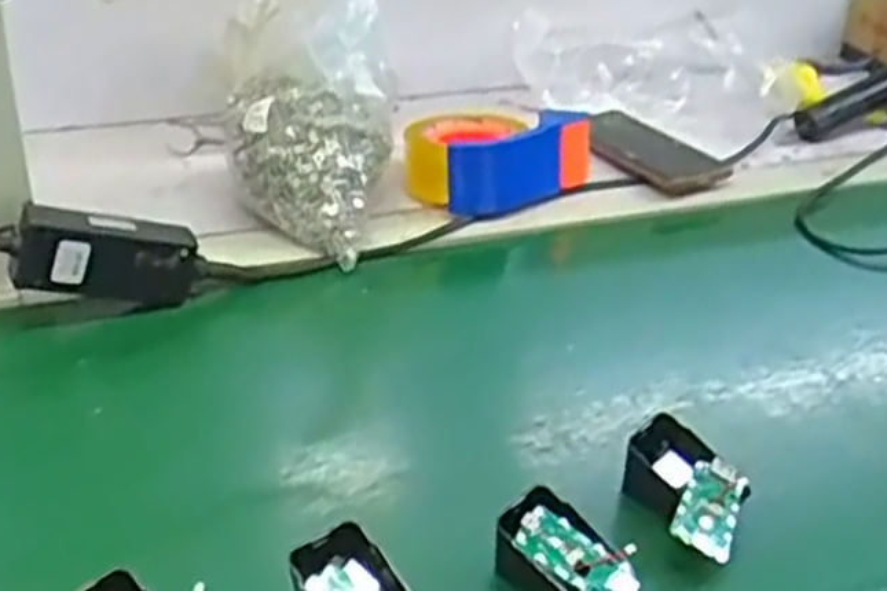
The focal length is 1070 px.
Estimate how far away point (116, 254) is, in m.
0.71
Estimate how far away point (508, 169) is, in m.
0.89
